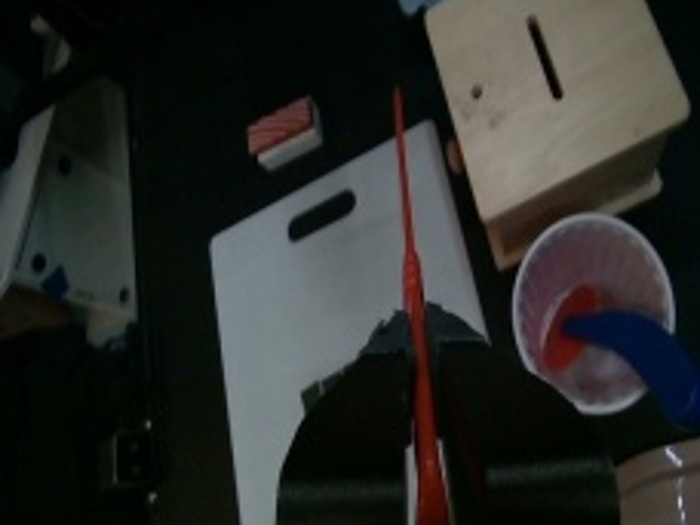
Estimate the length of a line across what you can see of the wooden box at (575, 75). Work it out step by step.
Real size: about 16.4 cm
Edges: (454, 128), (660, 39)
Apparent size = sqrt((660 - 454)^2 + (128 - 39)^2) = 224 px
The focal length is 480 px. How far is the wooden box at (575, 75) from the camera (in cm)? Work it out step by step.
Depth = focal length * real size / apparent size = 480 * 16.4 / 224 = 35.1 cm
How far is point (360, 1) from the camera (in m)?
0.575
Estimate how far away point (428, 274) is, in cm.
46.1
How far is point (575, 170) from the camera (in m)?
0.351
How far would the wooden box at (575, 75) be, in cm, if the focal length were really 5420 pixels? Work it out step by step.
Depth = focal length * real size / apparent size = 5420 * 16.4 / 224 = 396.8 cm
